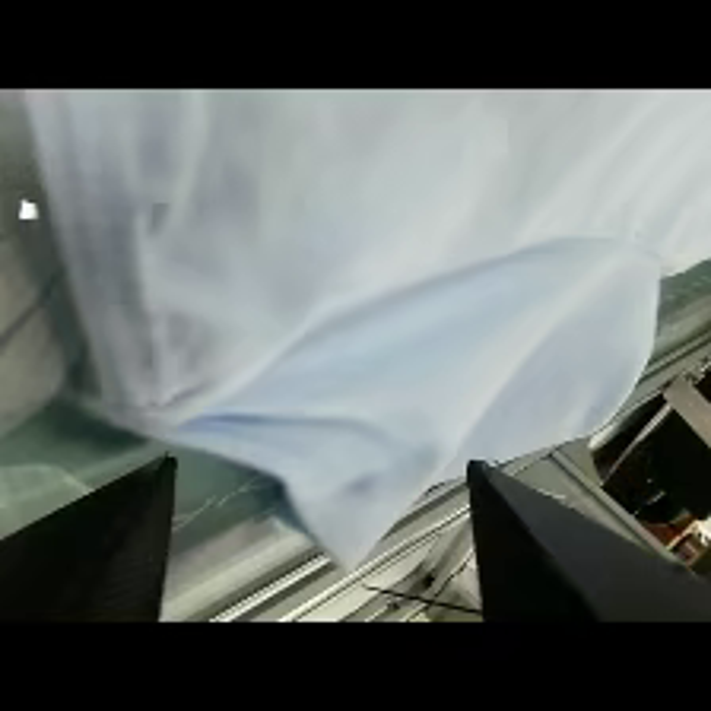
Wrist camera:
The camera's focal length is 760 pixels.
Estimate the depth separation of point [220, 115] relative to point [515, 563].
Roughly 2.6 cm
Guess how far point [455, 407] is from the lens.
Roughly 24.8 cm
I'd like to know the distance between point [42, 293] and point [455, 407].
Roughly 15.4 cm
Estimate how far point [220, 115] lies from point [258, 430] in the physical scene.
Roughly 9.5 cm
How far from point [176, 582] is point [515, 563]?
Roughly 15.3 cm
